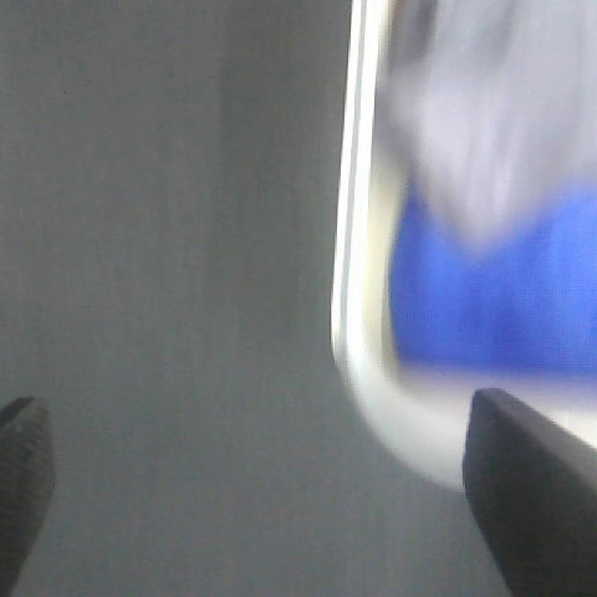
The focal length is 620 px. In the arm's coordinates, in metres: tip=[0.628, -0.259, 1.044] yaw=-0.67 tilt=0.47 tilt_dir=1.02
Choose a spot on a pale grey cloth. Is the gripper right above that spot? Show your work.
Pale grey cloth: pixel (462, 77)
Going straight down, the gripper lands at: (268, 370)
Gap right in the picture: about 0.118 m
Gap up in the picture: about 0.181 m
Picture right, in the arm's axes = (cos(yaw), sin(yaw)) = (cos(-0.67), sin(-0.67)) = (0.784, -0.621)
Picture up, in the arm's axes = (-sin(yaw), cos(yaw)) = (0.621, 0.784)
Move = gap right * picture right + gap up * picture up = 0.118 * (0.784, -0.621) + 0.181 * (0.621, 0.784) = (0.205, 0.069) m
New position = tip + move = (0.628, -0.259) + (0.205, 0.069) = (0.833, -0.190) m
Distance to move = sqrt(0.205^2 + 0.069^2) = 0.216 m
Lined up (within 0.02 m)? 0.216 >= 0.02, so no
